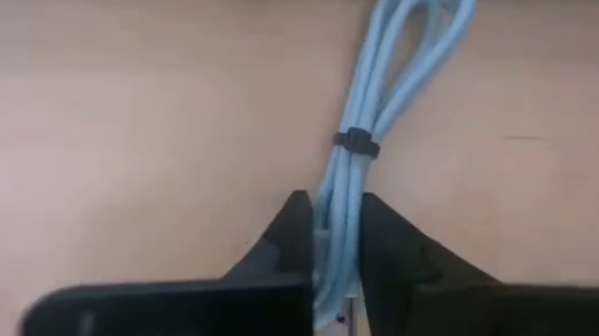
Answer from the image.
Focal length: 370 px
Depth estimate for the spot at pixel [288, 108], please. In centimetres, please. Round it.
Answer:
11 cm
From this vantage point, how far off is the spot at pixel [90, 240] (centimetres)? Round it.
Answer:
11 cm
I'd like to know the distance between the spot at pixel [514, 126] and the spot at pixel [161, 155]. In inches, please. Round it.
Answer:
4 in
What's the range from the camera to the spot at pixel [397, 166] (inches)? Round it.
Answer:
5 in
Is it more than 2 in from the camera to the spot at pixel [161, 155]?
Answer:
yes
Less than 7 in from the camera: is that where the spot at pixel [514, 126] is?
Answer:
yes
